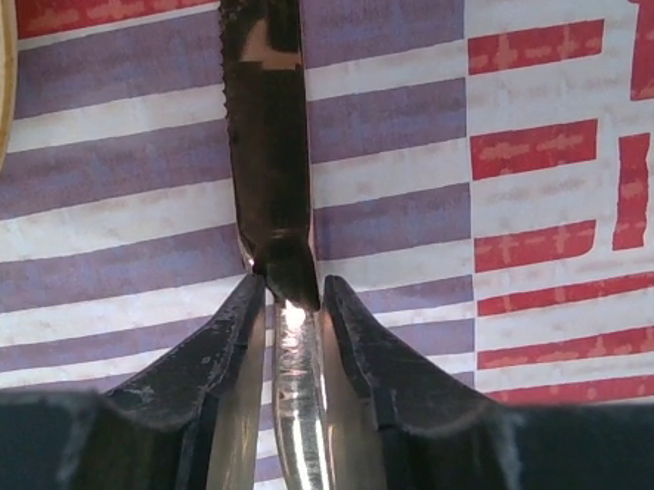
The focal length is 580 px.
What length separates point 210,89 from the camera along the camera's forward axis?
0.133 m

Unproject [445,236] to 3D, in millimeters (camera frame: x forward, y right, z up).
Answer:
(153, 31, 2)

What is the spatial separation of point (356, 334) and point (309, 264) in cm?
4.7

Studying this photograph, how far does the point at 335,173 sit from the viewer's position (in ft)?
0.474

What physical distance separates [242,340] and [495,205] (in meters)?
0.082

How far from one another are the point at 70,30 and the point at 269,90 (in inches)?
1.85

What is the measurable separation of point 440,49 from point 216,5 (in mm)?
52

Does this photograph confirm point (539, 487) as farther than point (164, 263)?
No

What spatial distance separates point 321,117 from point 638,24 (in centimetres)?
7.7

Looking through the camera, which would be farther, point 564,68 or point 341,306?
point 564,68

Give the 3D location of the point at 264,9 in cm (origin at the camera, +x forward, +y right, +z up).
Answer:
(12.4, -1.4, 5.2)

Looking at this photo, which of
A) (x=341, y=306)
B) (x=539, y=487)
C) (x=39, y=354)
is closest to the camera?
(x=539, y=487)

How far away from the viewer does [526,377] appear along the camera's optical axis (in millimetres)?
174

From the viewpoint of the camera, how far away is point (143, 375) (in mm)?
85

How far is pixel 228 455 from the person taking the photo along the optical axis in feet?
0.221

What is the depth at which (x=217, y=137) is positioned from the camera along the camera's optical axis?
0.138 metres

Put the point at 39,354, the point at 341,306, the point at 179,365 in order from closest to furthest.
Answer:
the point at 179,365
the point at 341,306
the point at 39,354

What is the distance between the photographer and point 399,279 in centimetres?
15.7

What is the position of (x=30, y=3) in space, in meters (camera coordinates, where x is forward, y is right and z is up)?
(0.122, -0.066, 0.054)

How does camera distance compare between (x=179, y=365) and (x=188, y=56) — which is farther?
(x=188, y=56)

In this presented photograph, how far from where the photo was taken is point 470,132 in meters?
0.143

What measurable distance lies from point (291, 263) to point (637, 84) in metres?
0.095

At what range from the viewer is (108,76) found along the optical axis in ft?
0.425
